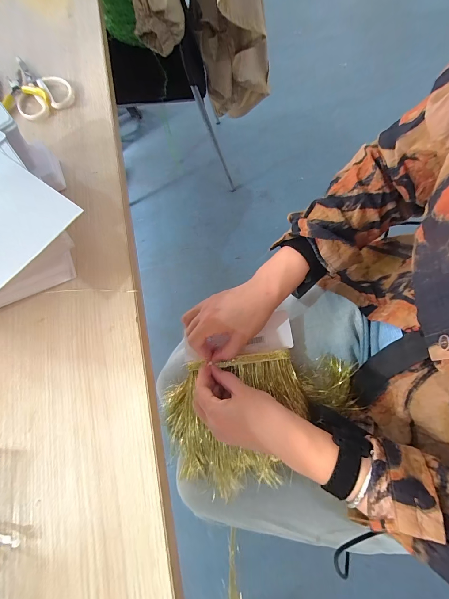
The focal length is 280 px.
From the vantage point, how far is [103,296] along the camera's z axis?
285 millimetres

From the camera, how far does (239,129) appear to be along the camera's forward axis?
1.377 metres

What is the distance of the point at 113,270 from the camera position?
11.72 inches

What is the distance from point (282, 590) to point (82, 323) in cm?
96.4

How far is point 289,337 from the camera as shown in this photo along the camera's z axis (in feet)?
1.294

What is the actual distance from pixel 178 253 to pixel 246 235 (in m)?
0.299

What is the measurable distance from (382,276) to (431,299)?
19.7 cm

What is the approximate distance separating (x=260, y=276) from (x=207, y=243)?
2.740 feet

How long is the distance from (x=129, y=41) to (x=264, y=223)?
2.492ft

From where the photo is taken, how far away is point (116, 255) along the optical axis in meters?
0.303

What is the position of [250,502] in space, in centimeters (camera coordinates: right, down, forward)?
(3.4, 27.3, 36.7)

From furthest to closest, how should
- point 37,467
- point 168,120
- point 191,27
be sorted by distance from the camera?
1. point 168,120
2. point 191,27
3. point 37,467

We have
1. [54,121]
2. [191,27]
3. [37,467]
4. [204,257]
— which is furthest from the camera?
[204,257]

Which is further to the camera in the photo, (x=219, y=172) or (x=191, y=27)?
(x=219, y=172)

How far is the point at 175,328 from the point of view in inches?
39.56

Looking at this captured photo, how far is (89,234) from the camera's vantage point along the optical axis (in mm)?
314

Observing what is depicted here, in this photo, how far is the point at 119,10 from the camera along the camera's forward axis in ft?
2.638

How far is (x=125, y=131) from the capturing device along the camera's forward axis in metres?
1.458

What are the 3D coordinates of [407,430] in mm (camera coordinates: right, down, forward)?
(215, 154, 326)

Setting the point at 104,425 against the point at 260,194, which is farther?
the point at 260,194

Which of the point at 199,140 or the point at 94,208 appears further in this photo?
the point at 199,140

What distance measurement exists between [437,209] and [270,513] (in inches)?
15.86

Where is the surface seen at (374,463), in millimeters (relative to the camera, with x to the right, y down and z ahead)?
(143, 157, 263)
